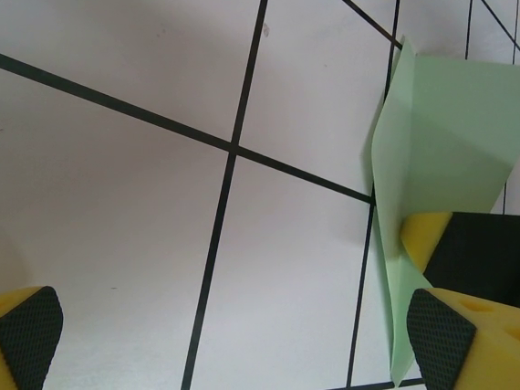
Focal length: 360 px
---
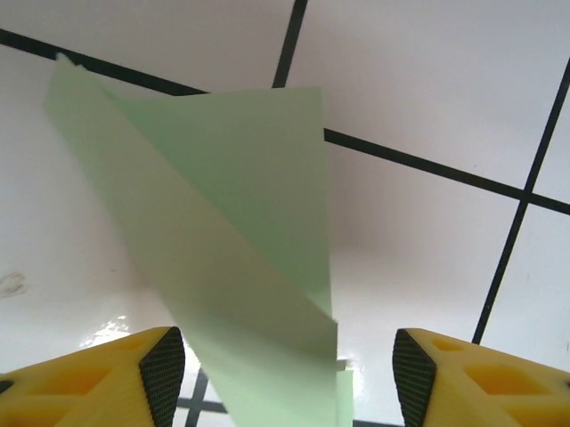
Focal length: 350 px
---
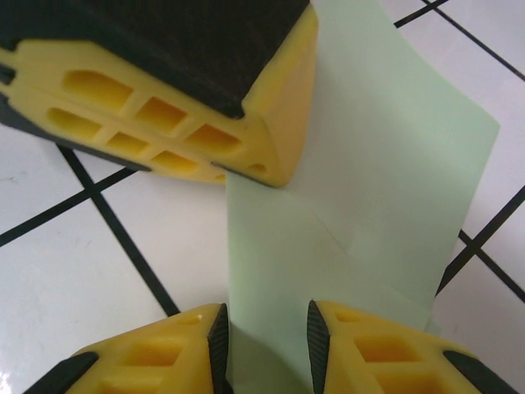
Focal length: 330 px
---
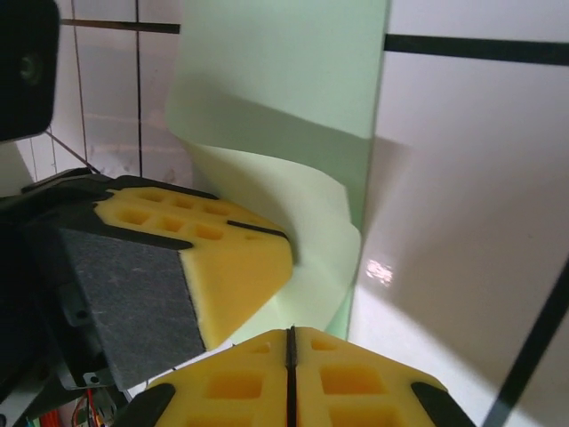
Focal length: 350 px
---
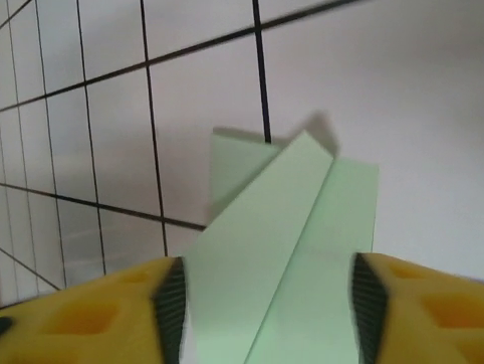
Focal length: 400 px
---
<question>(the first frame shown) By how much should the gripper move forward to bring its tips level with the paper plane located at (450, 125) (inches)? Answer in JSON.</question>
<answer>{"estimate_in": 6.0}</answer>
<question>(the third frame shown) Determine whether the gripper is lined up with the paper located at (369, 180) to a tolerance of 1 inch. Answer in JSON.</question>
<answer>{"estimate": false}</answer>
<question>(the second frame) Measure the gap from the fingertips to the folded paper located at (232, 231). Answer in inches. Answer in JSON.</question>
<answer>{"estimate_in": 1.5}</answer>
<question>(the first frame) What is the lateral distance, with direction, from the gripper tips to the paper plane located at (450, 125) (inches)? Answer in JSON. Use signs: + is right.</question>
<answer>{"right_in": 5.5}</answer>
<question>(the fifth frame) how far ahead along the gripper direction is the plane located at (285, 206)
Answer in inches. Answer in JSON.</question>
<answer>{"estimate_in": 3.0}</answer>
